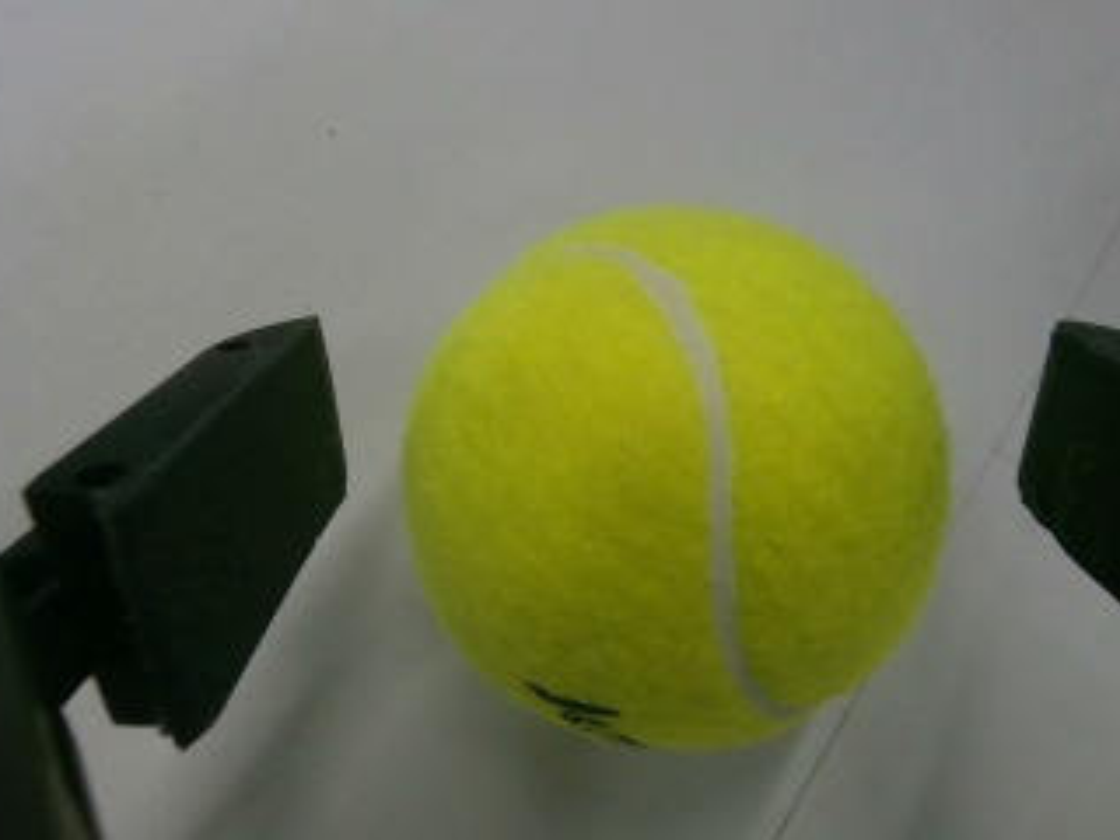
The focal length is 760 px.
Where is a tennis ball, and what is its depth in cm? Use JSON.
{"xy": [680, 477], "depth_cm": 6.6}
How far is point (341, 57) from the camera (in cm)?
14.9
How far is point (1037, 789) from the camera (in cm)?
12.6
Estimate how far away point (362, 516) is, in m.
0.120
